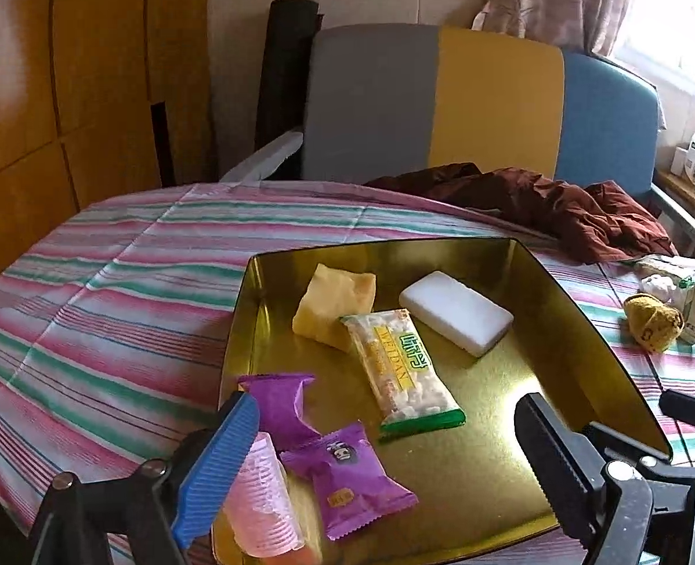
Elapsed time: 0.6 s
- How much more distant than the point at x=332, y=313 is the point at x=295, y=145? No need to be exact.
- 67 centimeters
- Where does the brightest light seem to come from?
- A window at upper right
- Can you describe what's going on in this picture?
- A shiny gold tray holding wrapped snacks, a white block, a folded tan item and a pink ridged object sits on a striped cloth. Dark gripper fingers reach in from the lower edges. Behind the tray are a crumpled brown cloth, a chair with a multicoloured back and wooden panelling.
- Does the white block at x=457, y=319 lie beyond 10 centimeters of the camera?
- Yep
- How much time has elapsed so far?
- The elapsed time is 0.6 s.
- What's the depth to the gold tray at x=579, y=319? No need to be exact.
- 25 centimeters
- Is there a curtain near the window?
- Yes, a pinkish curtain hangs beside the window.
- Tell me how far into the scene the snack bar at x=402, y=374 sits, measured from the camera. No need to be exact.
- 24 centimeters
